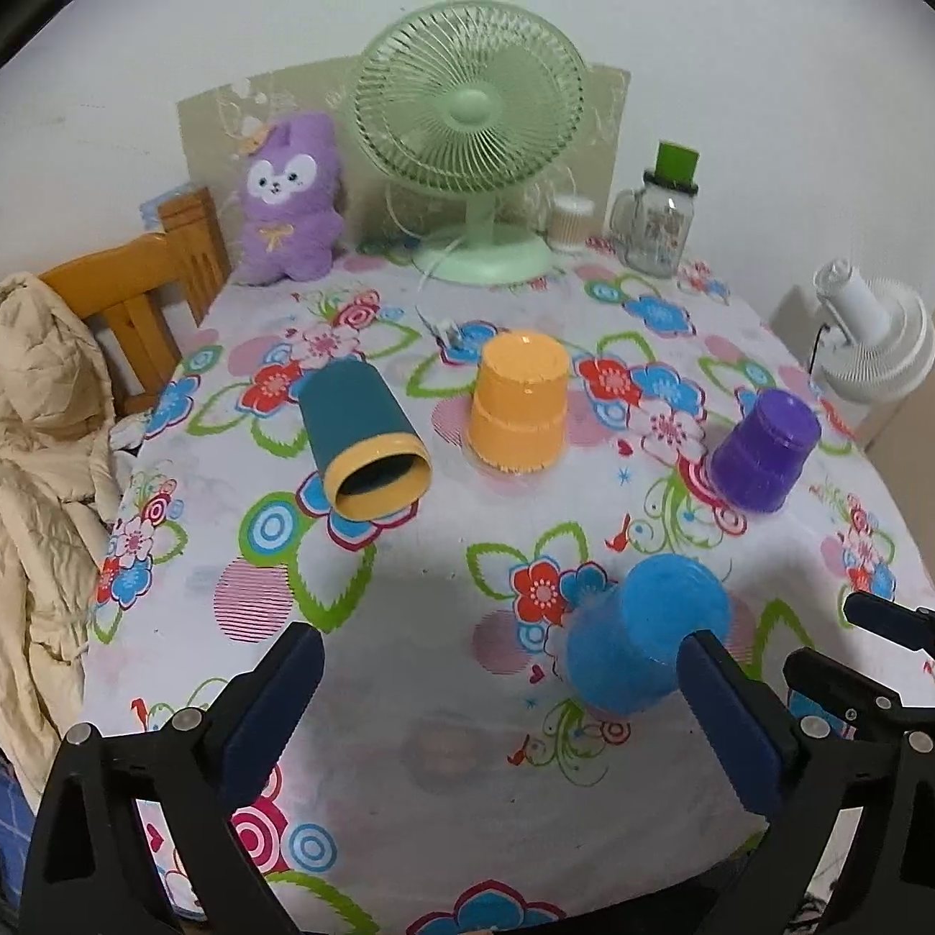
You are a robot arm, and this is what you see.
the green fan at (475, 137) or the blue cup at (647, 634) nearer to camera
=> the blue cup
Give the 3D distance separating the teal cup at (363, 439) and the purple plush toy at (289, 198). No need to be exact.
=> 38 centimeters
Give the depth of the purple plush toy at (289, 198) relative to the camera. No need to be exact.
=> 38 centimeters
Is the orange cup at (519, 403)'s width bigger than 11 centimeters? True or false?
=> false
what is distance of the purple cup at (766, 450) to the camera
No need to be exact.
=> 25 centimeters
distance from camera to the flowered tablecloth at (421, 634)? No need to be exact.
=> 24 centimeters
